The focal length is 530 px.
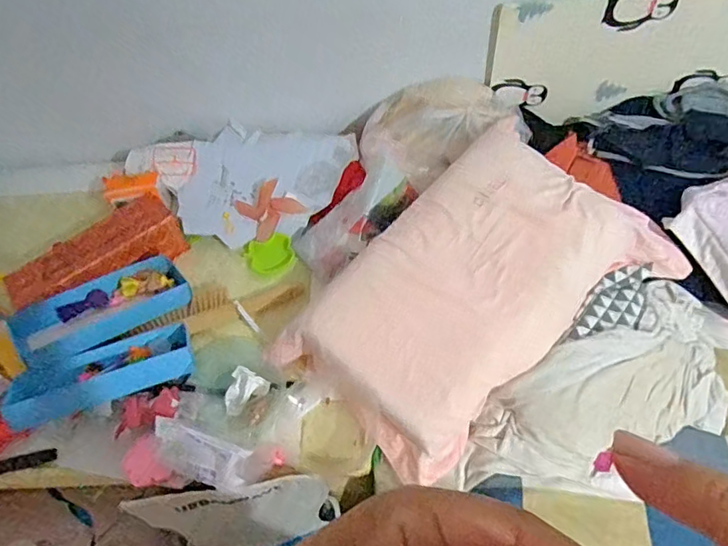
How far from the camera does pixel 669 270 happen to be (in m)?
1.011

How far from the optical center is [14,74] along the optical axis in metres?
1.040

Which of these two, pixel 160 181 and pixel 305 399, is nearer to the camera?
pixel 305 399

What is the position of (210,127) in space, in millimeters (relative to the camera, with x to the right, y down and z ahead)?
(-367, -348, 1263)

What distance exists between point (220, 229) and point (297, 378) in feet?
1.344

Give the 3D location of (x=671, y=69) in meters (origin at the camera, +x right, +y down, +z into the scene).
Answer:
(0.670, -0.443, 1.144)

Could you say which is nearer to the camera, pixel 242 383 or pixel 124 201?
pixel 242 383

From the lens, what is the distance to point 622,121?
1.163 m

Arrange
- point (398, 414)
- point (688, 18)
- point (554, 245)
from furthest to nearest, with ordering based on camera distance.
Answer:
point (688, 18) → point (554, 245) → point (398, 414)

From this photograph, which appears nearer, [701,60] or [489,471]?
[489,471]

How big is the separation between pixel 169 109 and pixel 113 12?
0.277m

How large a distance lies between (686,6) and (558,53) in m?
0.244

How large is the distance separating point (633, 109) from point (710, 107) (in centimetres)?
14.9

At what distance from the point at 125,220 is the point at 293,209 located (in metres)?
0.347

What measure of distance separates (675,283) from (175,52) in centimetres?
125.8

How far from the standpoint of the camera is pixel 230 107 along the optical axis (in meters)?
1.279

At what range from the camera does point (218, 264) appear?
1.119 m

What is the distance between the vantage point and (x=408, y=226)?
3.201 feet

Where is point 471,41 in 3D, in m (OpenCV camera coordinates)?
(0.277, -0.598, 1.360)

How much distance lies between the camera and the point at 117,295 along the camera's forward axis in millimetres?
1052

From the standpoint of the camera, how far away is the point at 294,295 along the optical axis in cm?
106.1

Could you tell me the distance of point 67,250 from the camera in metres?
1.066

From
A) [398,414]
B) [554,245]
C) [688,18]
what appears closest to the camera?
[398,414]
